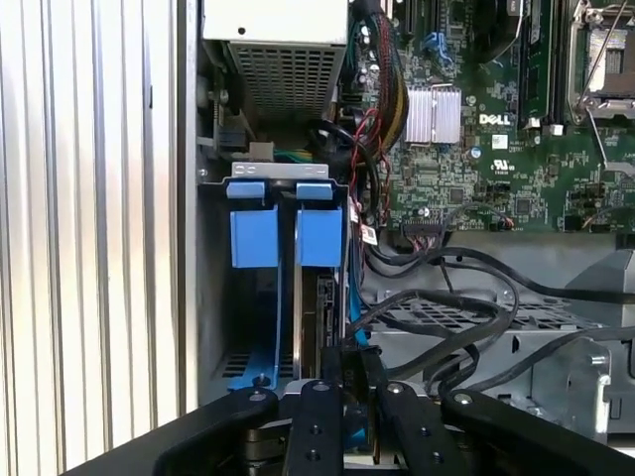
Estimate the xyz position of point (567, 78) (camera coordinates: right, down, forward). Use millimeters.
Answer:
(204, -134, 317)

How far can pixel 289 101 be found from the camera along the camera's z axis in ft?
0.816

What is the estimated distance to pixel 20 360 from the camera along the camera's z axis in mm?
318

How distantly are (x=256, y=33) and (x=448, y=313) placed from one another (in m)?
0.226

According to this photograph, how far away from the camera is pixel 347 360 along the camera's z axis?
0.148 meters

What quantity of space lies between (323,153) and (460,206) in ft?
0.421

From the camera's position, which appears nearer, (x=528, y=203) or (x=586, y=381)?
(x=586, y=381)

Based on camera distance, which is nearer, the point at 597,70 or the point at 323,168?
the point at 323,168

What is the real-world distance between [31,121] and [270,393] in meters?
0.329

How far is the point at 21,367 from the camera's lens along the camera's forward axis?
0.318 m

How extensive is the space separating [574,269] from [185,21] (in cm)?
35.9

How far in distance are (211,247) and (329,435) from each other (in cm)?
13.2

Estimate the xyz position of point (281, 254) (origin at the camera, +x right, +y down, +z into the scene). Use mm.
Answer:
(-17, 5, 194)

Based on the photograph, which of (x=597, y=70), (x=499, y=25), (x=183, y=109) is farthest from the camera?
(x=597, y=70)

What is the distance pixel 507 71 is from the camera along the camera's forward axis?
1.046 ft

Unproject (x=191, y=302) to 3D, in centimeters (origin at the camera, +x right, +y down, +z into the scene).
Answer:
(-5.4, 2.6, 17.0)

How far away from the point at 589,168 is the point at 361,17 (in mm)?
233

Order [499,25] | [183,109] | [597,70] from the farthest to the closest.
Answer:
[597,70] → [499,25] → [183,109]

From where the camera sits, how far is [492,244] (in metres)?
0.339

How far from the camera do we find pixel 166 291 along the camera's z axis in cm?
32.6

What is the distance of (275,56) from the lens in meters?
0.180

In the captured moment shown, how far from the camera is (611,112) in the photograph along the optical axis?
318 millimetres

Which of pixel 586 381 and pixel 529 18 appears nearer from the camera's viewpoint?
pixel 586 381
